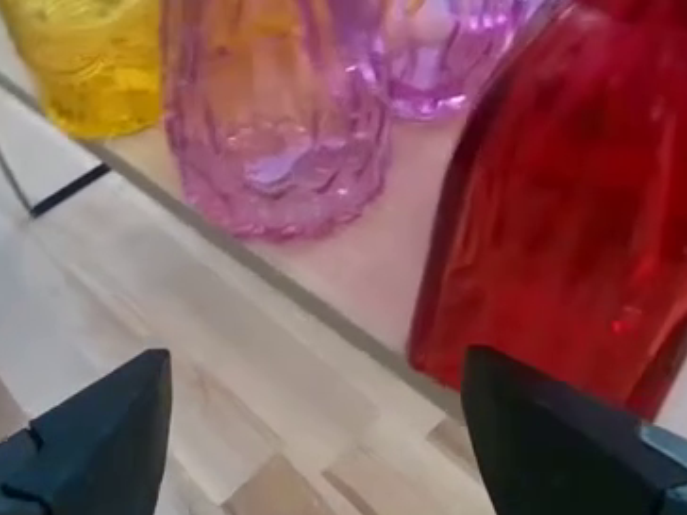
- Can you tell if the spot at pixel (557,274) is closer to the camera than the spot at pixel (669,27)?
- no
- I need to know: is the spot at pixel (23,112) nearer the camera than the spot at pixel (433,87) is?
- no
- what is distance of the spot at pixel (100,19) to the camera
Round it. Reply in plain English.
- In camera coordinates, the spot at pixel (100,19) has a depth of 21 cm.
- The spot at pixel (572,442) is how far from the camera? Round it. Reply in plain English.
- In this image, the depth of the spot at pixel (572,442) is roughly 8 cm.
